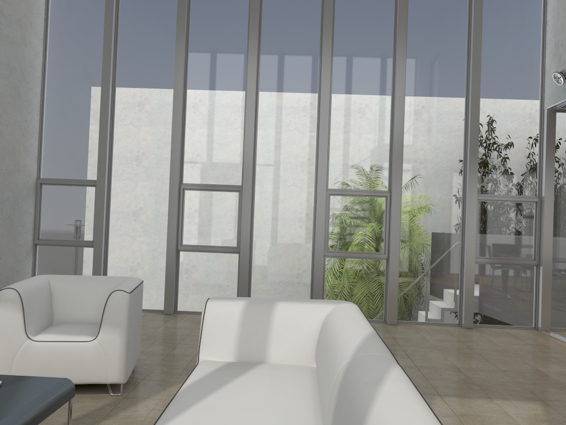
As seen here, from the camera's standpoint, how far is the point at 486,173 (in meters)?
6.05

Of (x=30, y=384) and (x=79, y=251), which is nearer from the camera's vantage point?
(x=30, y=384)

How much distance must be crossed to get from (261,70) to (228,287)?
2.76 meters

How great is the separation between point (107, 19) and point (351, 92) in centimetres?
319

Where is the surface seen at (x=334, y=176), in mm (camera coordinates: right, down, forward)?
(645, -452, 6118)

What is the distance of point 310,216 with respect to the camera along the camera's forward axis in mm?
6115

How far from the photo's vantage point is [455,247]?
6047 mm

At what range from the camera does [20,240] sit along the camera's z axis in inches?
232

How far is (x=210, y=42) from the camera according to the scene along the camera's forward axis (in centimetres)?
621

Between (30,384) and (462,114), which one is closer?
(30,384)

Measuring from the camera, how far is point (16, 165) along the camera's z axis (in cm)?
576

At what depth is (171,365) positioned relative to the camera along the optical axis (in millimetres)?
3944

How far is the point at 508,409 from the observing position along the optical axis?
128 inches

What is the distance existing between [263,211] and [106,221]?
1981mm

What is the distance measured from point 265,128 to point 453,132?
2343 millimetres

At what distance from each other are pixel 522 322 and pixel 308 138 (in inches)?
136

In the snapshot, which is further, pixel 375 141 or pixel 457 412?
pixel 375 141

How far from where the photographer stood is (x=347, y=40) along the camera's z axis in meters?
6.15

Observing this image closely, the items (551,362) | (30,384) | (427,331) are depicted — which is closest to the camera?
(30,384)

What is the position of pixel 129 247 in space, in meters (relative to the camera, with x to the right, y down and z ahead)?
(-1.94, 0.44, 6.19)

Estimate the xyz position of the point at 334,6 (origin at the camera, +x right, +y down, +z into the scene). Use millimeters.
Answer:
(642, -2587, 6159)

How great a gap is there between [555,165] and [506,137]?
2.26 ft

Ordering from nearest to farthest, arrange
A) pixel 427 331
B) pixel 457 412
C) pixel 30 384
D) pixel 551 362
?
pixel 30 384 < pixel 457 412 < pixel 551 362 < pixel 427 331
